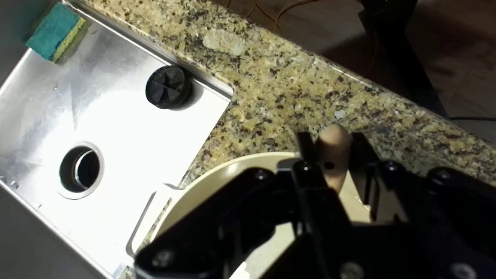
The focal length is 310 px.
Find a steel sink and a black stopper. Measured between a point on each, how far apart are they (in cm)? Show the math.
Steel sink: at (120, 142), depth ≈ 61.4 cm
Black stopper: at (166, 87), depth ≈ 58.1 cm
Gap across the image ≈ 14.6 cm
Depth gap = 61.4 - 58.1 = 3.3 cm
Total distance = √(gap across the image² + depth gap²) = √(14.6² + 3.3²) = 15.0 cm
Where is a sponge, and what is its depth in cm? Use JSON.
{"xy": [56, 32], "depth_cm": 64.9}
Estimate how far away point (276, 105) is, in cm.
40.1
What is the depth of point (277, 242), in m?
0.335
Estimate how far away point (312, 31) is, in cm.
132.8
